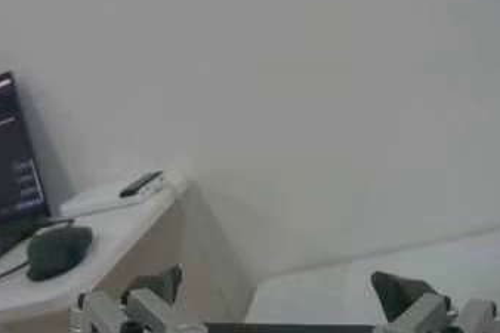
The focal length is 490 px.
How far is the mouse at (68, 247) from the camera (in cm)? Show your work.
Real size ~ 7.3 cm
Edge pixels: (29, 261), (92, 240)
Size in pixels = sqrt((92 - 29)**2 + (261 - 240)**2) = 66 px
Distance = focal length * real size / size in pixels = 490 * 7.3 / 66 = 54.2 cm
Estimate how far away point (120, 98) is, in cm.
79.3
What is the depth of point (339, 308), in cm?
66.6
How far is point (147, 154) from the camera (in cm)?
80.8
